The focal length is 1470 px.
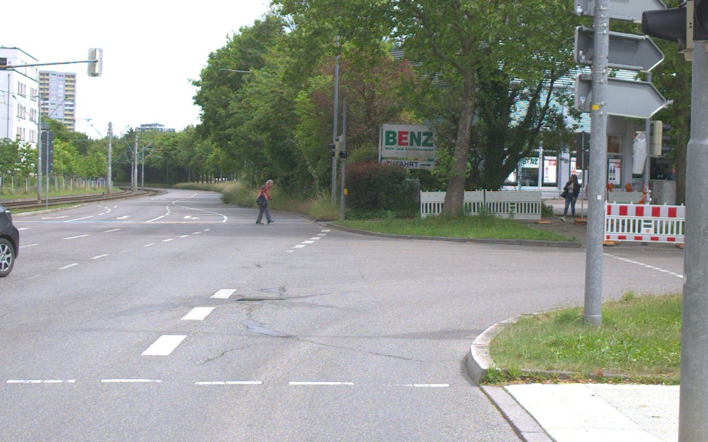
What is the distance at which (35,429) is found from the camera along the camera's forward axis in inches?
359

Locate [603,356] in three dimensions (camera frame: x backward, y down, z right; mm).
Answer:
(-11959, 1089, 2022)

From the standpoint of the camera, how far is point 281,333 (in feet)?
48.1

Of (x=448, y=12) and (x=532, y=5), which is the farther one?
(x=448, y=12)

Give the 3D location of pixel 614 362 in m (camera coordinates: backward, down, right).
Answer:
(-11.66, 1.11, 2.06)

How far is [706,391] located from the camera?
10927mm

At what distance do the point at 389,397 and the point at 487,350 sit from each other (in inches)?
76.6

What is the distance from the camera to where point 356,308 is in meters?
17.5

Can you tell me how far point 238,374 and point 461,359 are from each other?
2137 millimetres

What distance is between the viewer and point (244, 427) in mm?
9248

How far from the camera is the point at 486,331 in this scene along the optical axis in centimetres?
1514

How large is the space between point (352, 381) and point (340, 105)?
158ft

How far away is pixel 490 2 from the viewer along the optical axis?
154ft

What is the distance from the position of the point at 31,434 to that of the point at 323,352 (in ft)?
15.0

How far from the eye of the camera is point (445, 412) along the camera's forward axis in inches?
391

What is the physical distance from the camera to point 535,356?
11.9m

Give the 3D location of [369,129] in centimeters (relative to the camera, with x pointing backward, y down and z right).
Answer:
(-5847, -361, 60)

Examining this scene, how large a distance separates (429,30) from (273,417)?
1459 inches

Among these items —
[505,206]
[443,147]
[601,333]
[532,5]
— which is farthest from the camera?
[443,147]

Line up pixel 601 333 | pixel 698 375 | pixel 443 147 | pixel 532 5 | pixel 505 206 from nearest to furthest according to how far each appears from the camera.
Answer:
pixel 698 375 → pixel 601 333 → pixel 532 5 → pixel 505 206 → pixel 443 147

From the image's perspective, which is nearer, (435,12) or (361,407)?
(361,407)

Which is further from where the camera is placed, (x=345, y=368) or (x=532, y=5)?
(x=532, y=5)

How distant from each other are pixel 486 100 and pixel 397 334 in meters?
32.6
